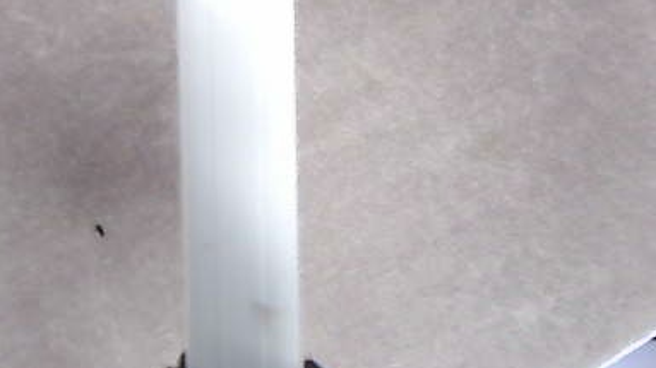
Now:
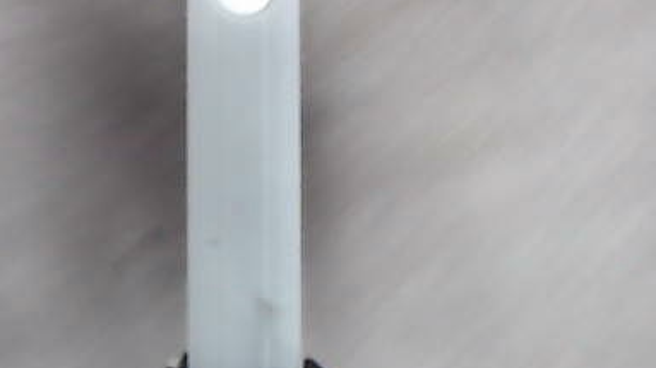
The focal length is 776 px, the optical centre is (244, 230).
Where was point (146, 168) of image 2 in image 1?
[92, 161]
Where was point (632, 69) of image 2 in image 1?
[436, 17]
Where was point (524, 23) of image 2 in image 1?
out of view
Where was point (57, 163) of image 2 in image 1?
[24, 171]
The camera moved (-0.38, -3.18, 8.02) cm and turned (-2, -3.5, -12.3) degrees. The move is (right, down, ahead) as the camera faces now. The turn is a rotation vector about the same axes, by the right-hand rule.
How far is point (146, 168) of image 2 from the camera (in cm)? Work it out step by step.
In image 1: (92, 161)
Lens distortion: small
Without the rotation = (92, 161) rotated by (2, 3.5, 12.3) degrees = (161, 109)
Parallax in y = 109 − 168 = -59 px
Pixels from centre = 109 − 230 = -121 px
Depth = (focal length × move down − pixels from centre × move ahead) / parallax = (776 × (-3.18) − (-121) × 8.02) / (-59) = (-2467.68 − (-970.42)) / (-59) = -1497.26 / (-59) = 25.4 cm
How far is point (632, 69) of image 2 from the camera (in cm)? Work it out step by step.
In image 1: (436, 17)
Lens distortion: small
Without the rotation = (436, 17) rotated by (2, 3.5, 12.3) degrees = (534, 36)
Parallax in x = 534 − 632 = -98 px
Pixels from centre = 534 − 244 = 290 px
Depth = (focal length × move right − pixels from centre × move ahead) / parallax = (776 × (-0.38) − 290 × 8.02) / (-98) = (-294.88 − 2325.8) / (-98) = -2620.68 / (-98) = 26.7 cm
